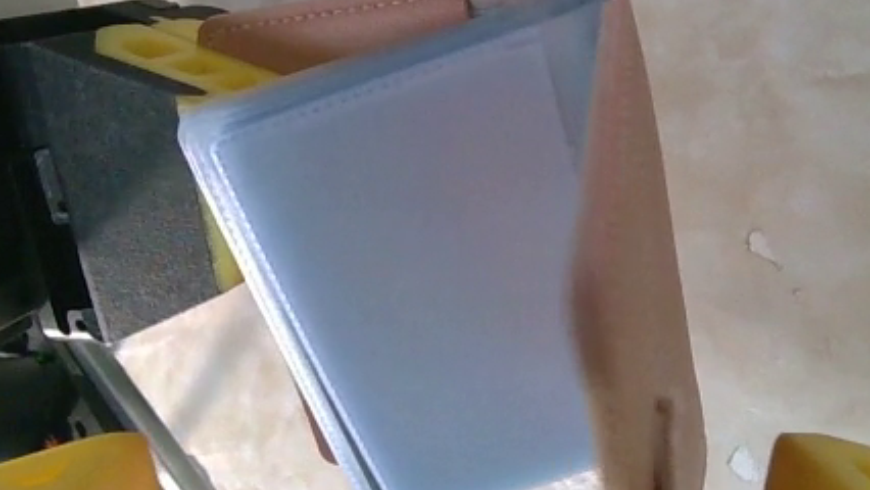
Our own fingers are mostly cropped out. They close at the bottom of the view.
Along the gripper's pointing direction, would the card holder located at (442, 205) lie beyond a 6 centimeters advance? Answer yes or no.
no
